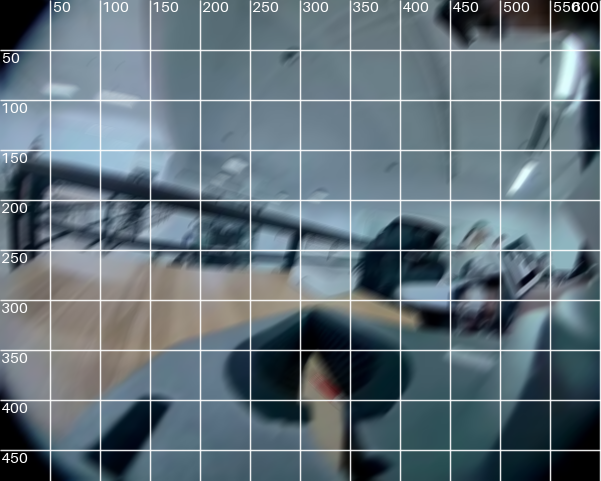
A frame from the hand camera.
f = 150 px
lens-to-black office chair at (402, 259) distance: 0.70 m
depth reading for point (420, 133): 2.26 m
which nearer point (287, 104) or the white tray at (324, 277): the white tray at (324, 277)
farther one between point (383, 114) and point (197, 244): point (197, 244)
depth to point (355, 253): 4.00 m
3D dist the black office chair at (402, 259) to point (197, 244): 7.35 m
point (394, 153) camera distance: 3.28 m
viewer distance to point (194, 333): 0.23 m
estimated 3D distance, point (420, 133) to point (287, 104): 2.95 m
